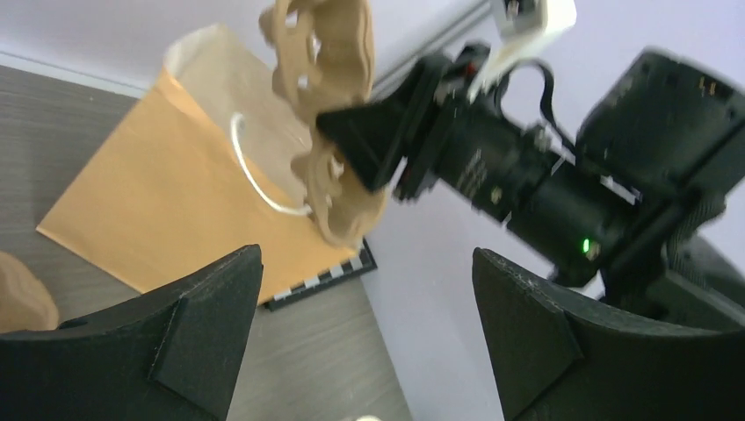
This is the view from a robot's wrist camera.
tool tip to the bag at <157, 202>, distance please
(in cm) No need to be exact.
27 centimetres
